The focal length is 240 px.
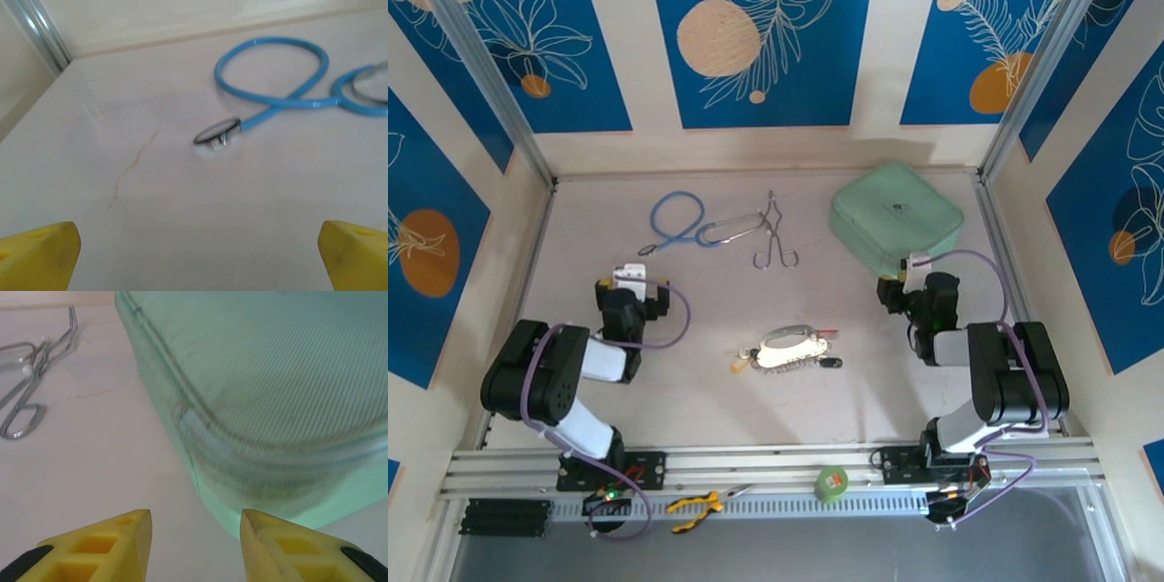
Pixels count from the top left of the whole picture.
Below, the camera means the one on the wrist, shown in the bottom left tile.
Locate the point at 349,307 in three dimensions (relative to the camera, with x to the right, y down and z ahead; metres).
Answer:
(0.082, -0.068, 0.124)

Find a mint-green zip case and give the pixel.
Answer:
(273,382)

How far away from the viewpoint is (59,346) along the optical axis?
33.9 centimetres

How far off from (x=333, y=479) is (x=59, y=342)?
388mm

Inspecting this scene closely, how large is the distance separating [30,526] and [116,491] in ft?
0.214

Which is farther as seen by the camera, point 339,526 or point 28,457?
point 28,457

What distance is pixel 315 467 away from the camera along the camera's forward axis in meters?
0.079

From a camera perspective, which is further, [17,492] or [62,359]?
[62,359]

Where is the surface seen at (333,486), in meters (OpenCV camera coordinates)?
(0.055, 0.020, 0.093)

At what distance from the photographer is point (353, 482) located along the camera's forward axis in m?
0.095

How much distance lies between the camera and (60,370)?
299 millimetres

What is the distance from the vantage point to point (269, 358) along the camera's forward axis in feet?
0.354

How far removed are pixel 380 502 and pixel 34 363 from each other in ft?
1.315

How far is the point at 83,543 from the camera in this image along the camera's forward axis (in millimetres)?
70

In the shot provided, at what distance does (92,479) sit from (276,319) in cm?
17.1

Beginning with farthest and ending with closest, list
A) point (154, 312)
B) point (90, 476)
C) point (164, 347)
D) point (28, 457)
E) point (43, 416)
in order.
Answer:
1. point (43, 416)
2. point (28, 457)
3. point (90, 476)
4. point (154, 312)
5. point (164, 347)

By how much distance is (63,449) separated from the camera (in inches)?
8.42

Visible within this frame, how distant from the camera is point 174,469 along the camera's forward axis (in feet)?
0.604
